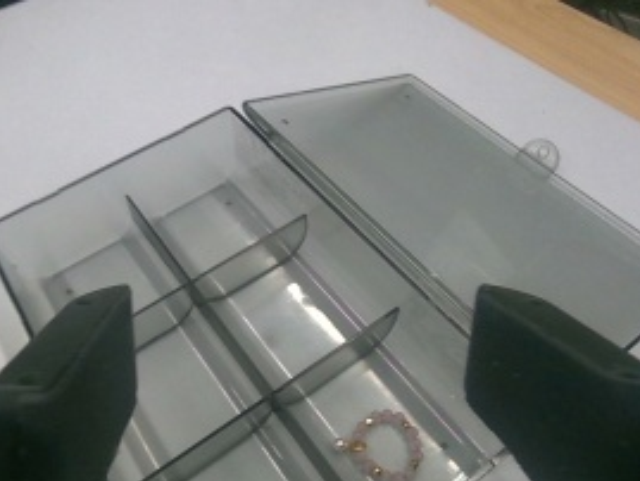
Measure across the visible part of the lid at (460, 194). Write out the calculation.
Actual size ~ 19.0 cm
Opposite edges: (338, 88), (632, 345)
Apparent size = sqrt((632 - 338)**2 + (345 - 88)**2) = 390 px
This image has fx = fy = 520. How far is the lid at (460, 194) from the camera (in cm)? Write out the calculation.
Depth = focal length * actual size / apparent size = 520 * 19.0 / 390 = 25.3 cm
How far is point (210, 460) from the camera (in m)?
0.19
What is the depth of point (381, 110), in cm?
29.5
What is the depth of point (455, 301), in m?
0.18
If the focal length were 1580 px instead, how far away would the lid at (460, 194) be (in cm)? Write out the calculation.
Depth = focal length * actual size / apparent size = 1580 * 19.0 / 390 = 77.0 cm
